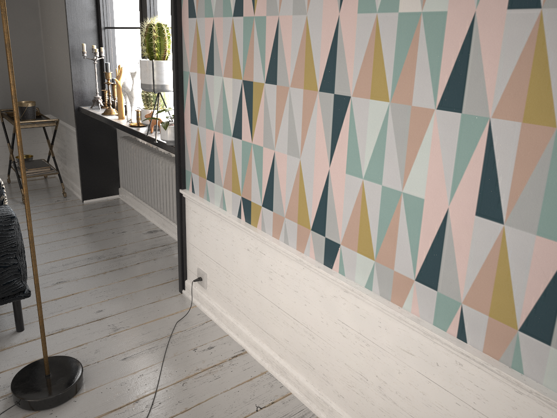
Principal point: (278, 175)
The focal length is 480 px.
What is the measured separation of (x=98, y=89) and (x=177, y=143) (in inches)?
70.5

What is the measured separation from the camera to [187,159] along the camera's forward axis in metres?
2.42

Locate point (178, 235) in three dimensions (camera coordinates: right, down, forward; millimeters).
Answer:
(-530, 318, 2555)

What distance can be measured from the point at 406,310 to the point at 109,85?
108 inches

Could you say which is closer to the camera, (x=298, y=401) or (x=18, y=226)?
(x=298, y=401)

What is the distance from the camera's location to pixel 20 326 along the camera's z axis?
2.25m

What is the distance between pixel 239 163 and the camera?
6.70ft

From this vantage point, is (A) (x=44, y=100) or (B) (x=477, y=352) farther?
(A) (x=44, y=100)

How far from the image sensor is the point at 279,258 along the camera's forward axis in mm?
1899

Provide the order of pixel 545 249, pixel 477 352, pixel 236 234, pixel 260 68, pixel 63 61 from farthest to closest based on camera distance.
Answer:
pixel 63 61
pixel 236 234
pixel 260 68
pixel 477 352
pixel 545 249

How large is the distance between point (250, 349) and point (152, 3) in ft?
7.04

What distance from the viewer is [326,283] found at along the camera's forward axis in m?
1.69

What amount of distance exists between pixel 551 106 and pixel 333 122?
66 cm

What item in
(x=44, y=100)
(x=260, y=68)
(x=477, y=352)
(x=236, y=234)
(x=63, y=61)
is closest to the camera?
(x=477, y=352)

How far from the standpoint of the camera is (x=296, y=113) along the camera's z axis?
1695 mm

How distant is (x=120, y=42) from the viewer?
388cm

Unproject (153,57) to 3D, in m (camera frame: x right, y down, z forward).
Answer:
(-0.66, -0.63, 2.55)

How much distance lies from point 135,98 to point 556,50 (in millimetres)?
2566

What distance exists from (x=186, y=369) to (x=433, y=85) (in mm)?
1532

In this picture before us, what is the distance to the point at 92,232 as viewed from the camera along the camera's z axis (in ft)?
11.1

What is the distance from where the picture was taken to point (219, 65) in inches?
80.8

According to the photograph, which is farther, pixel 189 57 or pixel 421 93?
pixel 189 57

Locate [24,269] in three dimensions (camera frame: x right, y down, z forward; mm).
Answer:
(-1176, 431, 2230)
